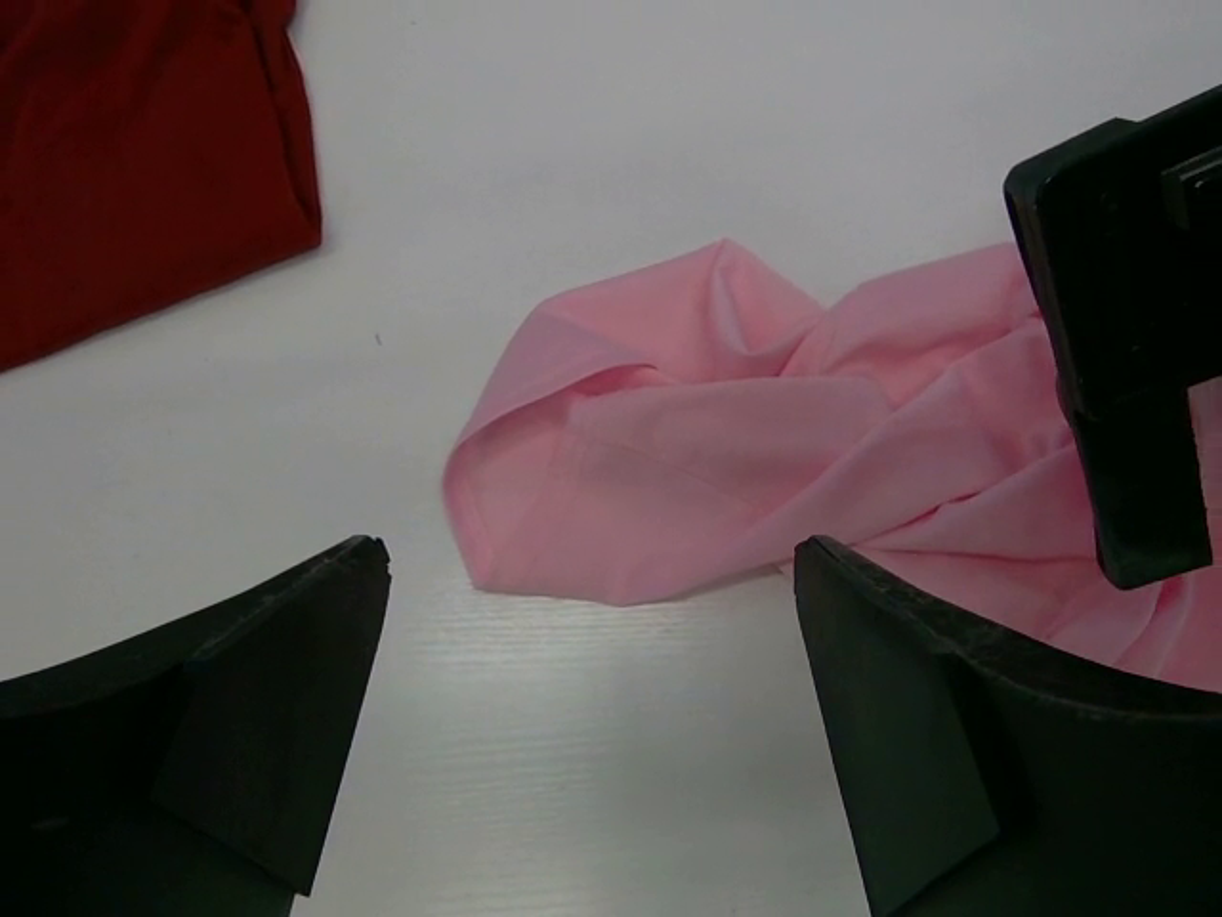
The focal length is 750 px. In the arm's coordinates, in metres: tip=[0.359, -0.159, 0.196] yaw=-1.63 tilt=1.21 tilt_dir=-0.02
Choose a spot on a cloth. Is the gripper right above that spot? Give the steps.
Cloth: at (159, 182)
Going straight down, the gripper lands at: (650, 636)
Error right in the picture ≈ -0.247 m
Error up in the picture ≈ 0.230 m
Picture right, in the arm's axes = (cos(yaw), sin(yaw)) = (cos(-1.63), sin(-1.63)) = (-0.059, -0.998)
Picture up, in the arm's axes = (-sin(yaw), cos(yaw)) = (0.998, -0.059)
Move = error right * picture right + error up * picture up = -0.247 * (-0.059, -0.998) + 0.230 * (0.998, -0.059) = (0.244, 0.233) m
New position = tip + move = (0.359, -0.159) + (0.244, 0.233) = (0.603, 0.074) m
Length of the move = sqrt(0.244^2 + 0.233^2) = 0.337 m
Lined up (within 0.02 m)? 0.337 >= 0.02, so no
